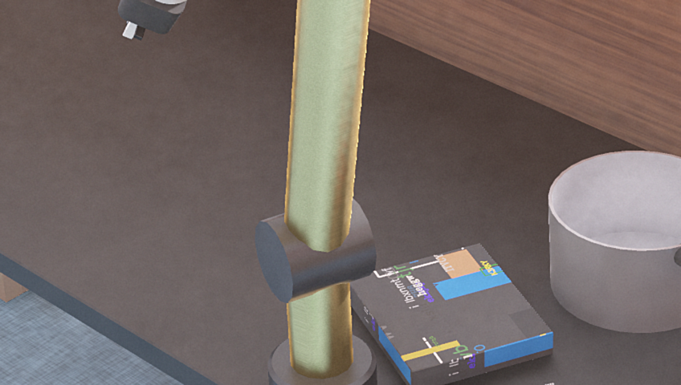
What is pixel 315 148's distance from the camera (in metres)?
1.849

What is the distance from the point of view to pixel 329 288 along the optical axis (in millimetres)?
1961

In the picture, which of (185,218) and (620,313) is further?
(185,218)

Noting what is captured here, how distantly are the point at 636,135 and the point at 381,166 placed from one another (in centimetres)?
32.8

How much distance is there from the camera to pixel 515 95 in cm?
247.6

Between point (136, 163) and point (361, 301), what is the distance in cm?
38.0

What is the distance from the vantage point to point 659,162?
7.191 feet

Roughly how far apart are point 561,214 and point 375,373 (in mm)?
276

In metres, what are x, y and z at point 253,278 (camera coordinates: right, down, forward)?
(-0.085, 0.084, 2.206)

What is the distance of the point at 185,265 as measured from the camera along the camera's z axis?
222.9cm

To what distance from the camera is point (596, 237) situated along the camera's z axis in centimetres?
223.4

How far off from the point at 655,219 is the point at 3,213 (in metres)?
0.661

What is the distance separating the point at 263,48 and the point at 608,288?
0.652m

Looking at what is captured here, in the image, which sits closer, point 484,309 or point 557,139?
point 484,309

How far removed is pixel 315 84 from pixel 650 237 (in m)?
0.553

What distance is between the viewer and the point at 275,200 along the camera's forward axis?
232.0cm

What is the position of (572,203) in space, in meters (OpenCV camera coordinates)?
(0.225, 0.010, 2.195)

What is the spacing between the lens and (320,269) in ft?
6.348

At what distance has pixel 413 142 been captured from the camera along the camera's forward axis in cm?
240.3

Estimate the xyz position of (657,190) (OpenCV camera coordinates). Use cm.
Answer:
(30.9, -0.2, 220.9)

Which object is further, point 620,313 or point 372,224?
point 372,224
